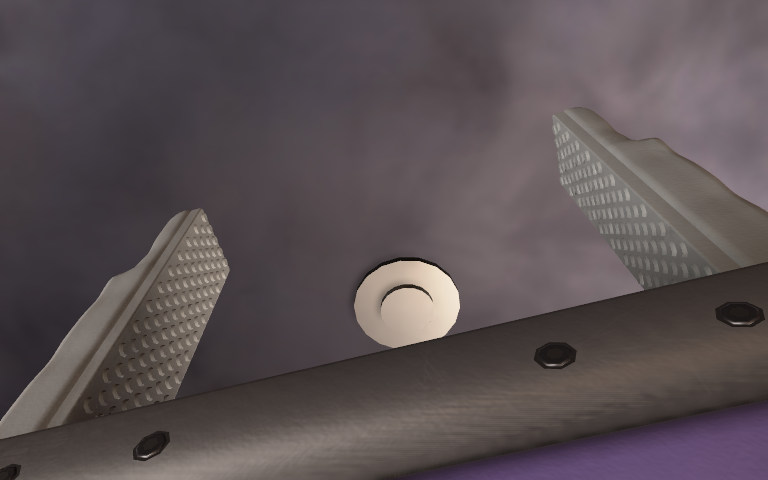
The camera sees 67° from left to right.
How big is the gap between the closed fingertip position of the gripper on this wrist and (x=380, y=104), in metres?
0.041

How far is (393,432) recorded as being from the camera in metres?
0.064

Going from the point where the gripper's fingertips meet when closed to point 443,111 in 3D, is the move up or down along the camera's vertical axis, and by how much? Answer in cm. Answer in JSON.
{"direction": "up", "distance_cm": 3.2}

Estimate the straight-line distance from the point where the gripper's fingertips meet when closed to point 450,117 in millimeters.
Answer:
46

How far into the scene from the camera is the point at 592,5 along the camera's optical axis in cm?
19.4

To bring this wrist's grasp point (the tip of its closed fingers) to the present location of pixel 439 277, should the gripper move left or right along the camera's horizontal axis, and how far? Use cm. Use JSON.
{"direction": "right", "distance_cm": 2.3}

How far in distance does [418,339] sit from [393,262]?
1.55 inches

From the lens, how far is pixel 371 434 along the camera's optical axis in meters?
0.065

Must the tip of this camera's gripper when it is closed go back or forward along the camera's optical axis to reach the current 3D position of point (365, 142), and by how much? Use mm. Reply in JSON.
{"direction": "forward", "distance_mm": 29}

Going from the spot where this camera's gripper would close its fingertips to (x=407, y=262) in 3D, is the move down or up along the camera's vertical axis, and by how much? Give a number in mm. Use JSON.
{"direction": "down", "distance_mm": 23}

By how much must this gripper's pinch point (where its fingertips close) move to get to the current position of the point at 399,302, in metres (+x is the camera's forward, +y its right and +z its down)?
(0.053, 0.007, 0.039)

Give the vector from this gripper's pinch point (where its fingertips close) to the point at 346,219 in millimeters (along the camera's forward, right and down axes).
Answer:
(43, -14, 6)

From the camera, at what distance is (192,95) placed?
0.673ft

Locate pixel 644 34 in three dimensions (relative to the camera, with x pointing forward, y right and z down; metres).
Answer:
(0.198, 0.088, -0.070)

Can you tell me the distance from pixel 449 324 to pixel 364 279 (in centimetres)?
4.2

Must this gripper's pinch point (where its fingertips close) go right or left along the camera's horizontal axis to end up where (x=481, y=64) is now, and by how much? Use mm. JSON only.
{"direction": "right", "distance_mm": 34}

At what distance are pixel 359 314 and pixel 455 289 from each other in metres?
0.041

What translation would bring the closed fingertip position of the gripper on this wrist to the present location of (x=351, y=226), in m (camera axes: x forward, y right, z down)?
(0.044, -0.012, 0.009)

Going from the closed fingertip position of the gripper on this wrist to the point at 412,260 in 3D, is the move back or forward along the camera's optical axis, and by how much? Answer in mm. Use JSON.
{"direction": "forward", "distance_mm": 48}

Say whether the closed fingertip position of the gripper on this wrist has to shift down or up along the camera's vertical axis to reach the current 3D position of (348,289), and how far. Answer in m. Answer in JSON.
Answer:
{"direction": "down", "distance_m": 0.034}
